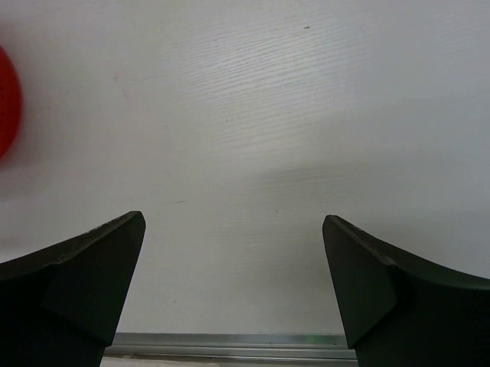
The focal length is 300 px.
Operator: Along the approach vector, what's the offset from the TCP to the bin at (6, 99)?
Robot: 20.8 centimetres.
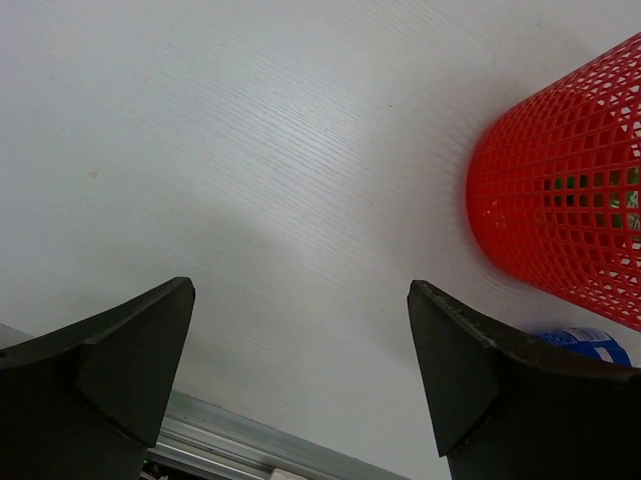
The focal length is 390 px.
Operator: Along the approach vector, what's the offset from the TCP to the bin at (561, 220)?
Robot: 8.5 centimetres.
